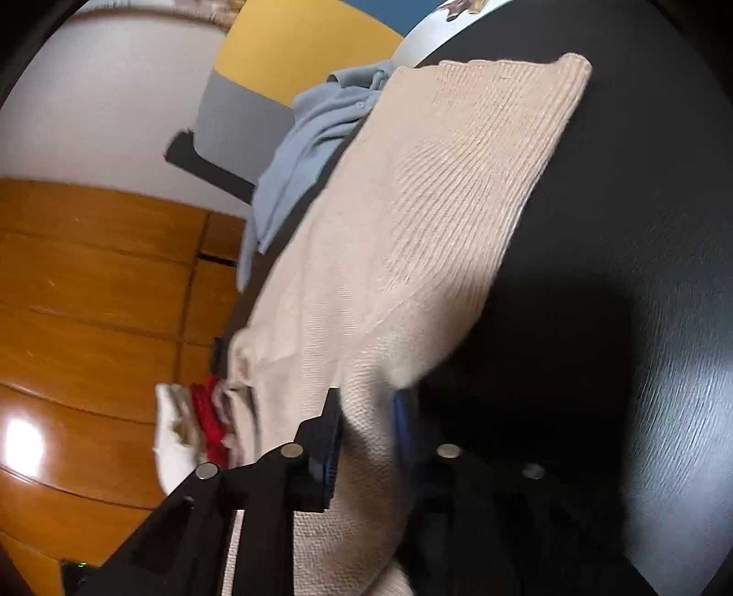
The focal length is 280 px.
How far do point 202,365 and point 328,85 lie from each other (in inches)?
45.94

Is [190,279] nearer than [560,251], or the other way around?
[560,251]

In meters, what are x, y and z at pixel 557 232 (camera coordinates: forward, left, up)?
(0.100, -0.084, 0.038)

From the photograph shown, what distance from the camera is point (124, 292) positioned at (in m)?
0.935

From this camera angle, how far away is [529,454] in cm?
9.5

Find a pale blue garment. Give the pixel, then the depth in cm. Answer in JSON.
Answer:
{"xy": [316, 138], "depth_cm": 56.8}

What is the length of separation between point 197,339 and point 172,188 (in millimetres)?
836

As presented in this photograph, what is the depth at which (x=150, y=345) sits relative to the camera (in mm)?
960

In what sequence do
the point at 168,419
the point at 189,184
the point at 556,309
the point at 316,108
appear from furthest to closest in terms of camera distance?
the point at 189,184 > the point at 316,108 > the point at 168,419 > the point at 556,309

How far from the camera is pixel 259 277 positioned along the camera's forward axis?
53.6 centimetres

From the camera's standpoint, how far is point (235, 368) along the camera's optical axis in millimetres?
466

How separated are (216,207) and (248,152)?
0.647 metres

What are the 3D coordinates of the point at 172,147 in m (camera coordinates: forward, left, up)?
(0.819, 0.819, 0.727)

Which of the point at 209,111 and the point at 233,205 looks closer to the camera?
the point at 209,111

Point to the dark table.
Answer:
[642, 321]

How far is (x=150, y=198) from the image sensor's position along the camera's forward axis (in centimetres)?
111.8

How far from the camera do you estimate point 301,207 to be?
1.328 ft

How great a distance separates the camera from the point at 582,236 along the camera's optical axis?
0.090m

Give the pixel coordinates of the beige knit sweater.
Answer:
(412,220)

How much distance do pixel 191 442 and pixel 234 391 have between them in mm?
136
